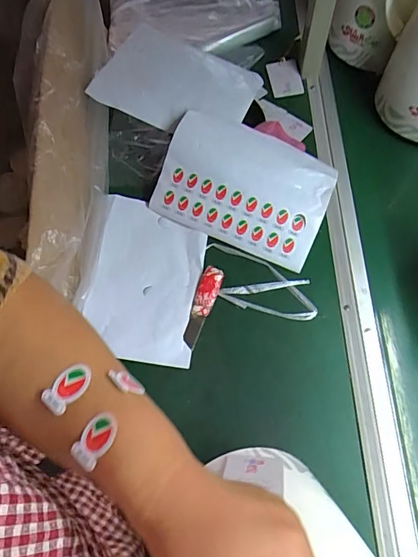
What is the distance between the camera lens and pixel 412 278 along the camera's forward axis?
0.59 meters

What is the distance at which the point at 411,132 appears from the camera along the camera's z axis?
65.4 centimetres

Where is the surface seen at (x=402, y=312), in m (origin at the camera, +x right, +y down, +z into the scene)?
(0.247, 0.043, 0.556)

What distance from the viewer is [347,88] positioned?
0.74m

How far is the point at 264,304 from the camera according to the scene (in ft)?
1.86

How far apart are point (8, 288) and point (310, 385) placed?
0.36 metres

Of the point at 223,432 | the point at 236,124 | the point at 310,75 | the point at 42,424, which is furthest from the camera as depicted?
the point at 310,75

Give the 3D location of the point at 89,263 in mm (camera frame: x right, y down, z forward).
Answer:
(-153, -19, 557)

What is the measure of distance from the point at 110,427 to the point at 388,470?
0.37 m

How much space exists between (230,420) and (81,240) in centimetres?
28.8

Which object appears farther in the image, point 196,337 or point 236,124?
point 236,124

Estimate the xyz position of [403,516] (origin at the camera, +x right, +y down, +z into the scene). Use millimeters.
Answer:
(207, 254, 463)

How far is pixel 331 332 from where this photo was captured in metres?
0.54

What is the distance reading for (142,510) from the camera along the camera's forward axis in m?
0.23

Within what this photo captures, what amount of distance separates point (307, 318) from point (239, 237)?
14.1 cm

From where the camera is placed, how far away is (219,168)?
1.931ft

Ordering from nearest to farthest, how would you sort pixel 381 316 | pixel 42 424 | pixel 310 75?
pixel 42 424 < pixel 381 316 < pixel 310 75

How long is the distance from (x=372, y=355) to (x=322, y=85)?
18.17 inches

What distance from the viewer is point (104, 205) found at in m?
0.60

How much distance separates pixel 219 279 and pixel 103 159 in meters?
0.25

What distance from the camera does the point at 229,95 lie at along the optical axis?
696mm

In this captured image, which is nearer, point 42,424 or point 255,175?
point 42,424

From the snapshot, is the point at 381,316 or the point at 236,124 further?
the point at 236,124
